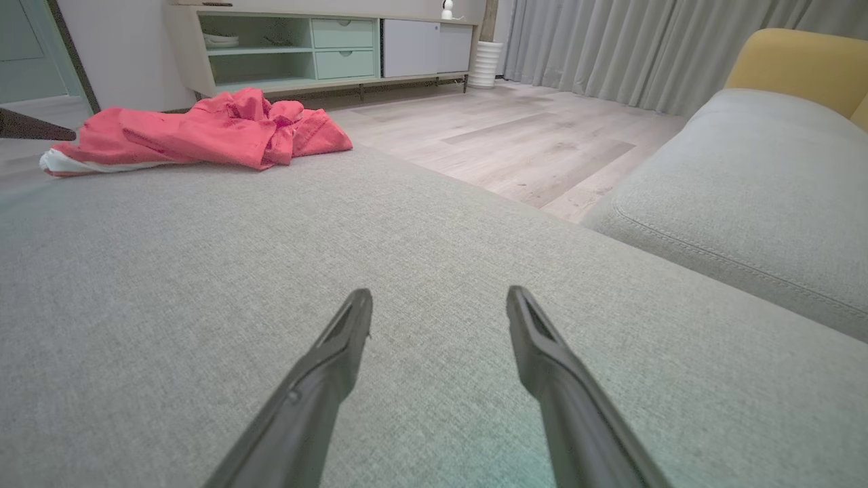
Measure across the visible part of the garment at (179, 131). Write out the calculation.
Physical size ~ 27.1 cm
Opposite edges: (80, 135), (338, 126)
Apparent size = sqrt((338 - 80)**2 + (135 - 126)**2) = 258 px
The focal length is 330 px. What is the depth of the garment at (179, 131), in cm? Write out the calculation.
Depth = focal length * physical size / apparent size = 330 * 27.1 / 258 = 34.7 cm
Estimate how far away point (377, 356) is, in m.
0.15
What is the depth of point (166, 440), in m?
0.12
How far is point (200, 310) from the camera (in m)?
0.17
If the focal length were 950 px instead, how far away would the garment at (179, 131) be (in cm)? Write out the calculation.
Depth = focal length * physical size / apparent size = 950 * 27.1 / 258 = 99.8 cm
